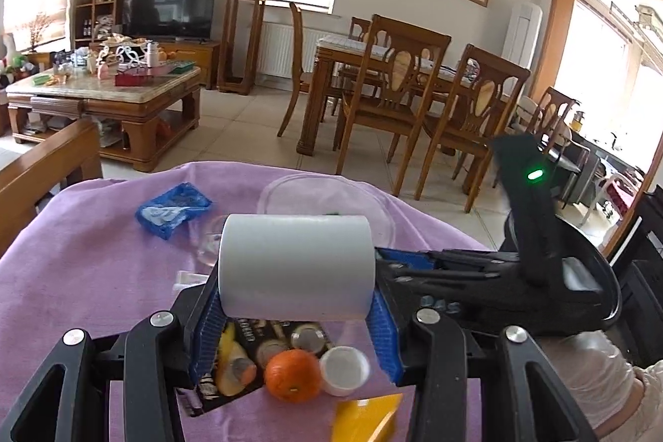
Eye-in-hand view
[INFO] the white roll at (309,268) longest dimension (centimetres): 5.1
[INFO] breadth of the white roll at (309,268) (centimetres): 3.6
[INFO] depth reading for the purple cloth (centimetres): 22.5
